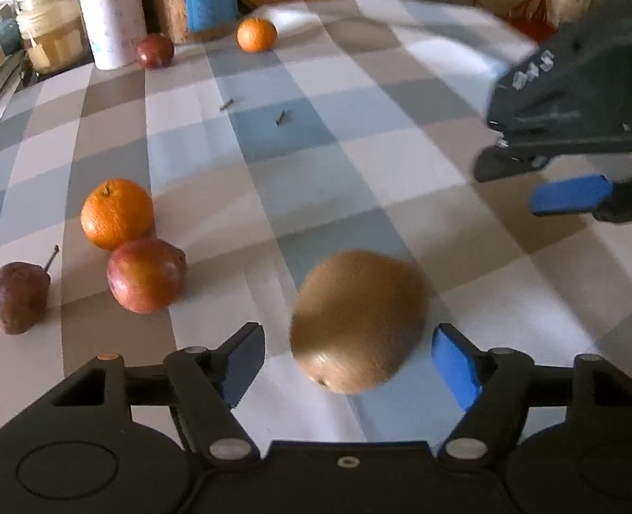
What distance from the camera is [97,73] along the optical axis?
34.0 cm

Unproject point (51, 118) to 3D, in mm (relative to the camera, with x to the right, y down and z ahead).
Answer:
(-248, -122, 295)

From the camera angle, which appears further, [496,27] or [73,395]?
[496,27]

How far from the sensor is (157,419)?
0.489 feet

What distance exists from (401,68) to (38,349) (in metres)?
0.35

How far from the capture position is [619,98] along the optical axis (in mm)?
85

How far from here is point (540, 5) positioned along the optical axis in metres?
1.56

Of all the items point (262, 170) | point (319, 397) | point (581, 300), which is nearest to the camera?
point (319, 397)

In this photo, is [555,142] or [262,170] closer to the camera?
[555,142]

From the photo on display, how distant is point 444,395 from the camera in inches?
6.31

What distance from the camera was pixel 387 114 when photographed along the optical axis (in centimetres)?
28.2

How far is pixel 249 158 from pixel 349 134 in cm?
7.1

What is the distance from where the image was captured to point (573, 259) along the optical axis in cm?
20.2

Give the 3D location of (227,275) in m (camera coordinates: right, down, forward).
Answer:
(-0.044, 0.009, 0.199)

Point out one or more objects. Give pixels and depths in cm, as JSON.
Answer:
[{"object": "red plum", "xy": [146, 274], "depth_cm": 16.3}, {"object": "brown kiwi", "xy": [358, 321], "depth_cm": 13.7}, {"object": "dark passion fruit", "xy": [16, 290], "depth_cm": 15.9}, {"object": "checked tablecloth", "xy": [292, 138], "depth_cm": 26.2}, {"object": "dark red fruit", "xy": [154, 50], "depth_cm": 31.2}]

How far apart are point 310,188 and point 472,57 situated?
24.6 centimetres

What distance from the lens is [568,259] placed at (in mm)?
202

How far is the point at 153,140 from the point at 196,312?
5.86 inches
